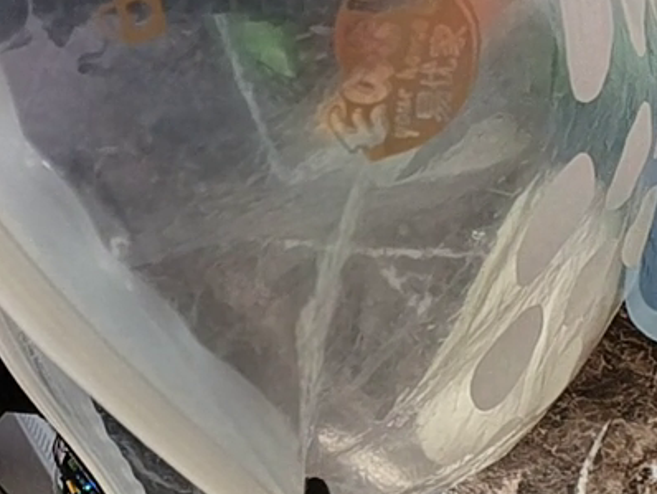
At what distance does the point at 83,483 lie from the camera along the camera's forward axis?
470 mm

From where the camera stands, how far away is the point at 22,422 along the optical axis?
559mm

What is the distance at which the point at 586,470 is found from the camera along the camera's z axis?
0.251 meters

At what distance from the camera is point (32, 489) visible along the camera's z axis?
0.520 meters

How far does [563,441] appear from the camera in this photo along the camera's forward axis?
26.1cm

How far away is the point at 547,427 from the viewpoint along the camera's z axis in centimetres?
26.8

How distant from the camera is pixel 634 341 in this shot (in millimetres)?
252
